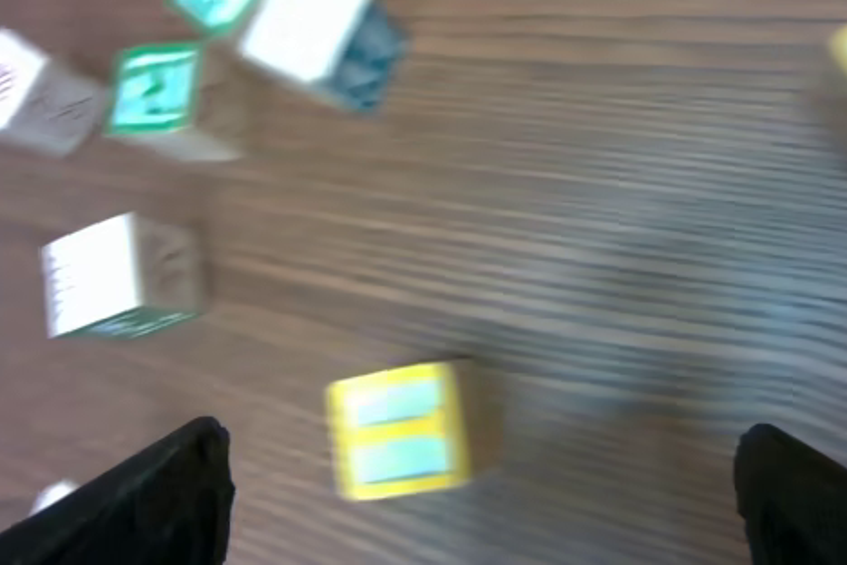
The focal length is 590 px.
the whitish cube at (116, 272) left-right relation to gripper: left
the small yellow-faced wooden letter cube at (399, 431) lateral side relative to the gripper: left
forward reach from the jaw tips to the small yellow-faced wooden letter cube at (399, 431) (centimeters): 3.9
